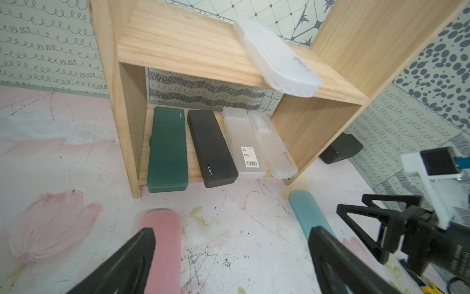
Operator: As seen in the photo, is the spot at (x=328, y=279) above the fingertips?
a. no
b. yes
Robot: a. no
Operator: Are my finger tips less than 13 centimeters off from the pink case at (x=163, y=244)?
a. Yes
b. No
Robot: b. No
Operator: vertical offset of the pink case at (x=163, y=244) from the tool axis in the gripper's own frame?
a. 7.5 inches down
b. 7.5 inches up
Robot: a. 7.5 inches down
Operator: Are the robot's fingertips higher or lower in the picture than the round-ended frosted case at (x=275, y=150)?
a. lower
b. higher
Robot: a. lower
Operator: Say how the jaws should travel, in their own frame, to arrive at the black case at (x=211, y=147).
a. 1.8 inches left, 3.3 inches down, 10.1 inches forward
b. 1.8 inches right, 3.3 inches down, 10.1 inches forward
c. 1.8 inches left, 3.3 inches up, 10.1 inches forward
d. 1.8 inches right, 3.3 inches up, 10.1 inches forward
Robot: a. 1.8 inches left, 3.3 inches down, 10.1 inches forward
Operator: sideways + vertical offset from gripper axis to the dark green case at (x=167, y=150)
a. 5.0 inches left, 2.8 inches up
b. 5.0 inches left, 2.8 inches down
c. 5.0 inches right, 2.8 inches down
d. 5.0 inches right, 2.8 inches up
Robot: b. 5.0 inches left, 2.8 inches down
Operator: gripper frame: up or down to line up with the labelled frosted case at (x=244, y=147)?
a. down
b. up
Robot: a. down
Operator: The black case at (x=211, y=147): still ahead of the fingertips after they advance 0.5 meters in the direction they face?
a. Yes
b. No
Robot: b. No
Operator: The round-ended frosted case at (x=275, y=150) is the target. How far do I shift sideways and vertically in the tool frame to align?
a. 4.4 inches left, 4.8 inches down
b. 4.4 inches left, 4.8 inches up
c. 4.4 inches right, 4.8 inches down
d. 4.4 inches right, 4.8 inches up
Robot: c. 4.4 inches right, 4.8 inches down
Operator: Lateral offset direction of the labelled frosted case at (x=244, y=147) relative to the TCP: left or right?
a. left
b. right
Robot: b. right
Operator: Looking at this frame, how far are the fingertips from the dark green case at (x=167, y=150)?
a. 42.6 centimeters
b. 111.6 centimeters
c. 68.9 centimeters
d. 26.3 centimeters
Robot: d. 26.3 centimeters
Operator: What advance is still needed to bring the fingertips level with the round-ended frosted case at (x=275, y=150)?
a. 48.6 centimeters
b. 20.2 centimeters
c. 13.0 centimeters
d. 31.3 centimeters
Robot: d. 31.3 centimeters
